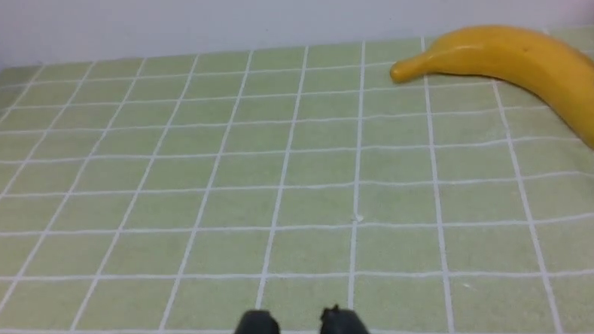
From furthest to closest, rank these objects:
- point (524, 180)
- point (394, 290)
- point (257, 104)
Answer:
point (257, 104) → point (524, 180) → point (394, 290)

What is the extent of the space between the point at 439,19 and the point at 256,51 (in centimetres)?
15.8

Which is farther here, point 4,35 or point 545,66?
point 4,35

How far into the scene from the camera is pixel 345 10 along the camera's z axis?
578 mm

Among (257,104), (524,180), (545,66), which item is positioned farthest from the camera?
(257,104)

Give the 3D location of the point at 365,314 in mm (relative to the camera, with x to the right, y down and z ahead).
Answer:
(34, 74, 337)

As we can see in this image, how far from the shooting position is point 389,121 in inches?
19.11

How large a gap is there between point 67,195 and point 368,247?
206mm

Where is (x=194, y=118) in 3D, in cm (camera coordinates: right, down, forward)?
(-7.8, -3.7, 51.6)

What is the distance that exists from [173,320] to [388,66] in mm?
293

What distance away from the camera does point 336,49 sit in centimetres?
58.6

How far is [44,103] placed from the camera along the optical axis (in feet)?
1.839

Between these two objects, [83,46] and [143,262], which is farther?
[83,46]

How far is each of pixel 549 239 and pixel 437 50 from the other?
20.0cm

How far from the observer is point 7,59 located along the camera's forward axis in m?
0.630

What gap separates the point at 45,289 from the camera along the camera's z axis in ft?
1.229

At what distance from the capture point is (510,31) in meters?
0.501

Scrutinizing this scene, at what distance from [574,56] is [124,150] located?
1.042 feet

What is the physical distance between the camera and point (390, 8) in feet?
1.884

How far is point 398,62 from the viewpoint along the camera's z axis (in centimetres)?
53.3

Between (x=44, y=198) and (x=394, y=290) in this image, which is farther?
(x=44, y=198)

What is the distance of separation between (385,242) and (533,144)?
134 mm

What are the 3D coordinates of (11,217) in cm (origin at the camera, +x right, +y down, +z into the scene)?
(-18.3, 3.3, 43.3)
